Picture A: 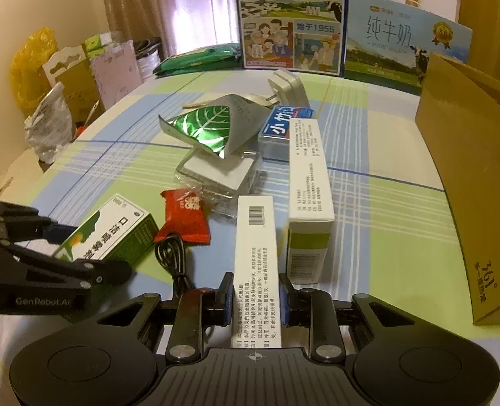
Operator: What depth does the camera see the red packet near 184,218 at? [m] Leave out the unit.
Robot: 0.205
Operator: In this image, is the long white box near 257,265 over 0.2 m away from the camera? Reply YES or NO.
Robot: NO.
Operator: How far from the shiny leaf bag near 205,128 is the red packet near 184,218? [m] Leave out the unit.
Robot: 0.087
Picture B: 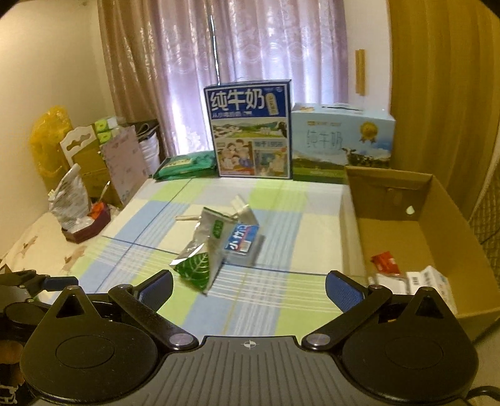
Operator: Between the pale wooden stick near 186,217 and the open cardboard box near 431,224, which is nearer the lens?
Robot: open cardboard box
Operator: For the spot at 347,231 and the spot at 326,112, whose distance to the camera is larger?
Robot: spot at 326,112
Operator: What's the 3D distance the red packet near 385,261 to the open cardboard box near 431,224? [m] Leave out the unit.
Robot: 0.158
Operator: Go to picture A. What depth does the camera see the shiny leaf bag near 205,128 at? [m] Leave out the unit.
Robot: 0.229
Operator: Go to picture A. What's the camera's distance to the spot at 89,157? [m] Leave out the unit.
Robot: 0.328
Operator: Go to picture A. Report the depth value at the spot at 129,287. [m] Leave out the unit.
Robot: 0.179
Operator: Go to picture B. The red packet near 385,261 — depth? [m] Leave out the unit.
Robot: 0.369
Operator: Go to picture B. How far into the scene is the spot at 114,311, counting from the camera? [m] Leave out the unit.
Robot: 0.073
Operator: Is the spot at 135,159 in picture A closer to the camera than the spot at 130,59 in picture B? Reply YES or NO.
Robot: YES.
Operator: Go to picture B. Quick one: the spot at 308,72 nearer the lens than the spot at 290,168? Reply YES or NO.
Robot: NO.
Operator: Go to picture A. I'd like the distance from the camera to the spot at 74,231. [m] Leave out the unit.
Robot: 0.182
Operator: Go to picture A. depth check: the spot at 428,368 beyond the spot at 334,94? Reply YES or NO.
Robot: NO.
